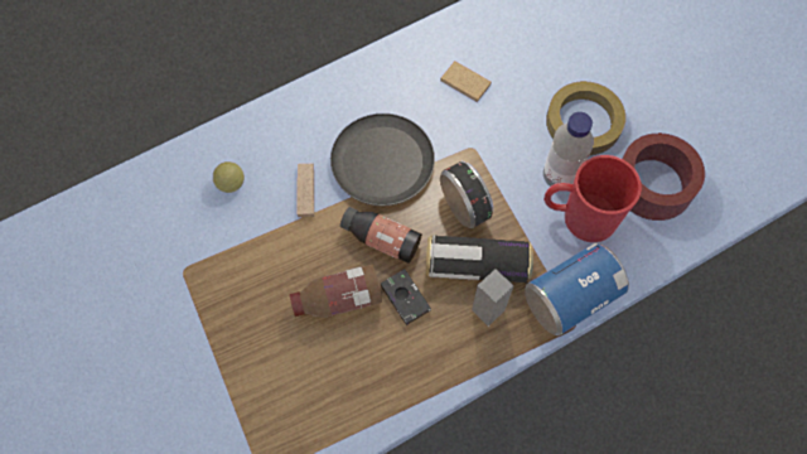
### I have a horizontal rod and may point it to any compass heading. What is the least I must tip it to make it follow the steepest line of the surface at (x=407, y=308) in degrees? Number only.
1

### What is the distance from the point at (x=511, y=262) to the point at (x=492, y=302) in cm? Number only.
8.0

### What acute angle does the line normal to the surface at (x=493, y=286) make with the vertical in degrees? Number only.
1

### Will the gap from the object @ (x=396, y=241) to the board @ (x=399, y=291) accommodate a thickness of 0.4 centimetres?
Yes.

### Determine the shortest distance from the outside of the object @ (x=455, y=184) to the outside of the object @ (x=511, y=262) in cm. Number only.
1.5

